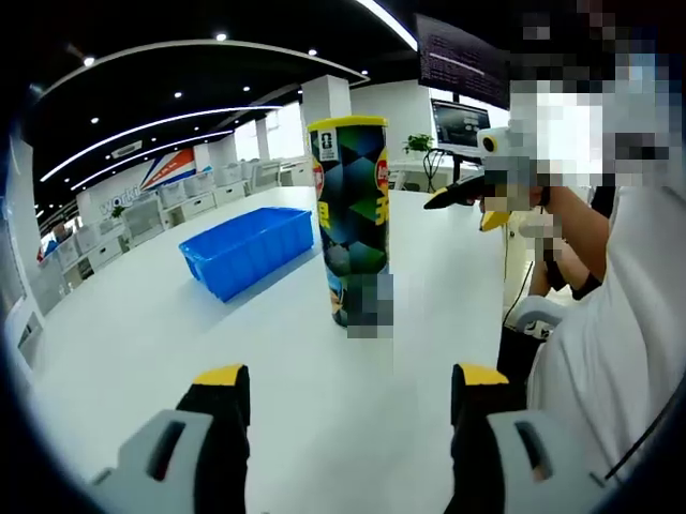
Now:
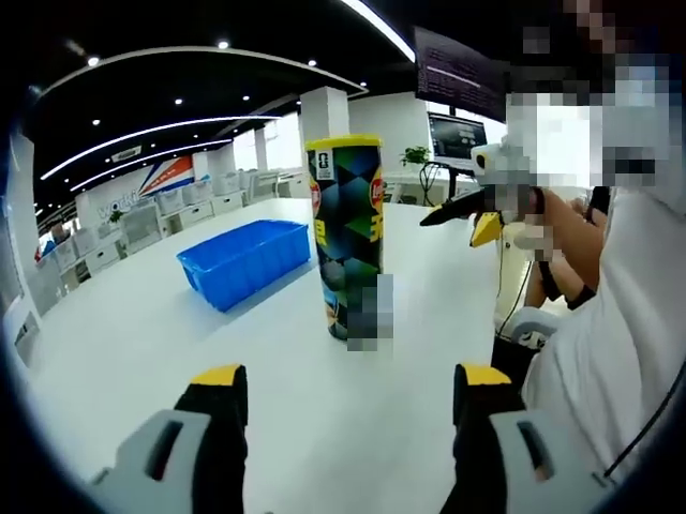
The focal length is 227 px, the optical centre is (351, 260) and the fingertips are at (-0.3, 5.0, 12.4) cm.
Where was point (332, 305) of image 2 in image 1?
[337, 292]
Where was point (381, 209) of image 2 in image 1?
[386, 191]
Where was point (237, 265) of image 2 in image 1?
[238, 253]
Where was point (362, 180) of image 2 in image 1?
[367, 160]
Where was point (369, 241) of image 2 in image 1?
[374, 224]
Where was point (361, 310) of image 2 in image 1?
[361, 298]
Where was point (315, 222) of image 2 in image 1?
[318, 205]
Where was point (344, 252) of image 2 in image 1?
[349, 235]
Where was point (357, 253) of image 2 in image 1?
[363, 236]
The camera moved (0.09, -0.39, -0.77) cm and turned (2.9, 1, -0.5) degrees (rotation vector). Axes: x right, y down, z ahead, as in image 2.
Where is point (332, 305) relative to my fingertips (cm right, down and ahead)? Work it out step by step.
Same point in image 1: (337, 292)
Lens distortion: small
Corrected for the turn = (337, 292) rotated by (-2.9, -1, 0.5) degrees = (333, 304)
Parallax in x = 333 - 332 = 1 px, too small to triangulate
Depth by eye ≈ 23.4 cm
Right of the camera = (x - centre x) · depth / focal length = (332 - 351) · 23.4 / 227 = -2.0 cm
Down from the camera = (y - centre y) · depth / focal length = (305 - 260) · 23.4 / 227 = 4.6 cm
Offset = (right, down, depth) - fingertips = (-2.0, 4.6, 23.4) - (-0.3, 5.0, 12.4) = (-1.7, -0.4, 11.0) cm
Between the fingers? no
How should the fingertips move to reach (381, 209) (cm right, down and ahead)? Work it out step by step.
Same point in image 1: (386, 191)
Lens distortion: small
Corrected for the turn = (386, 191) rotated by (-2.9, -1, 0.5) degrees = (382, 204)
Parallax in y = 204 - 209 = -5 px, too small to triangulate
Depth by eye ≈ 19.9 cm
Right of the camera = (x - centre x) · depth / focal length = (381 - 351) · 19.9 / 227 = 2.6 cm
Down from the camera = (y - centre y) · depth / focal length = (209 - 260) · 19.9 / 227 = -4.5 cm
Offset = (right, down, depth) - fingertips = (2.6, -4.5, 19.9) - (-0.3, 5.0, 12.4) = (2.9, -9.5, 7.5) cm
Between the fingers? no
